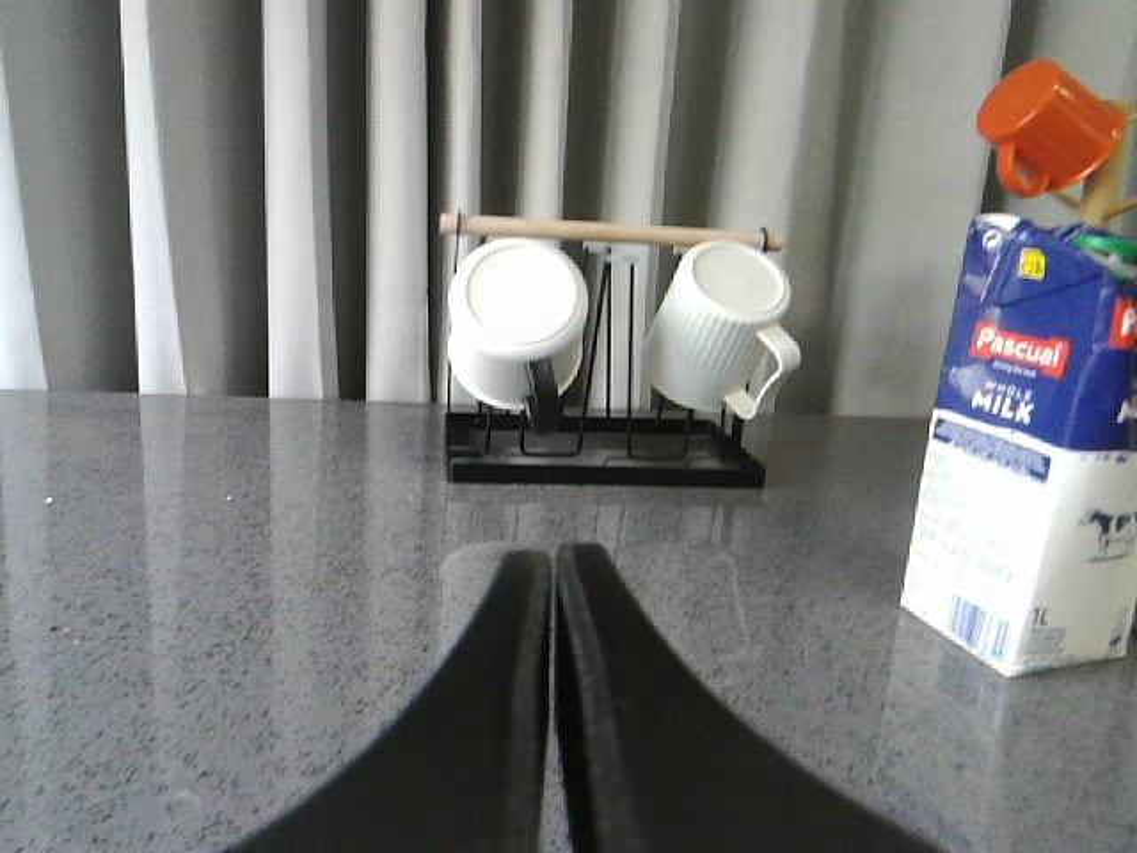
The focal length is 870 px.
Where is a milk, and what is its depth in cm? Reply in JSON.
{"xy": [1031, 462], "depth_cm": 38.2}
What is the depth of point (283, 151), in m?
0.70
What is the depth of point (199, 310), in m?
0.73
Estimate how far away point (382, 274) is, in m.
0.74
